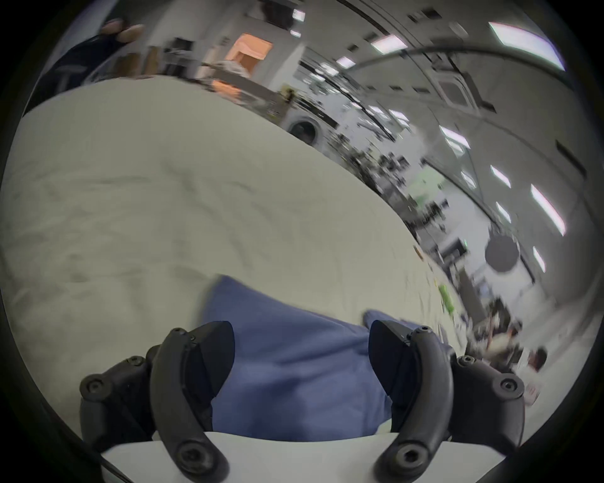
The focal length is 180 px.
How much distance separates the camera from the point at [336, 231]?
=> Around 381 mm
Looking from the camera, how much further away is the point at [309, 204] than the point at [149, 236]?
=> Around 252 mm
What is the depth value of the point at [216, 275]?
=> Around 158 mm
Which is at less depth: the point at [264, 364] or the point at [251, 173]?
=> The point at [264, 364]
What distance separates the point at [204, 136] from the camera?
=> Around 304 mm
